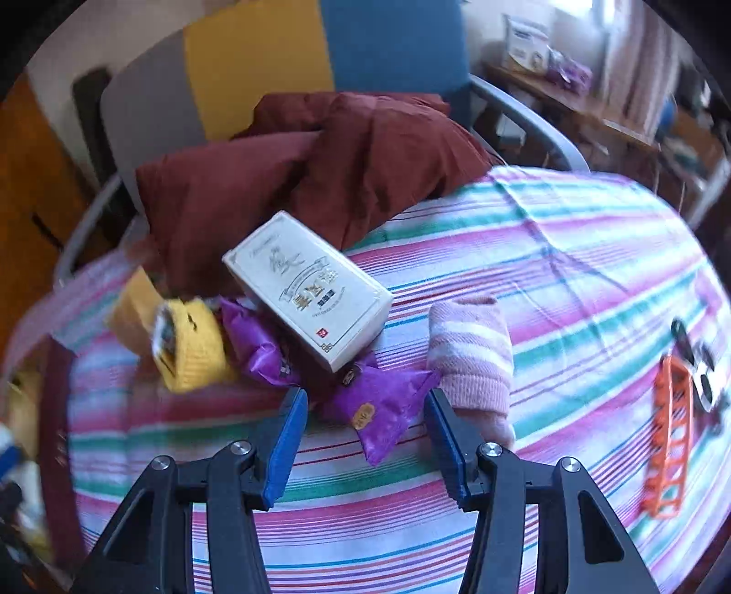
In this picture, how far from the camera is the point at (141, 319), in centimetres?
Around 15.1 cm
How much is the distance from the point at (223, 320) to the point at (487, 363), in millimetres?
Around 154 mm
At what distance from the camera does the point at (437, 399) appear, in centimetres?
Around 10.0 cm
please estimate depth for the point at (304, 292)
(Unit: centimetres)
Around 15.3 cm
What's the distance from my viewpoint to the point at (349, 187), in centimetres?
Around 20.5 cm
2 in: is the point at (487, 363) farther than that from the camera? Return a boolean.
True
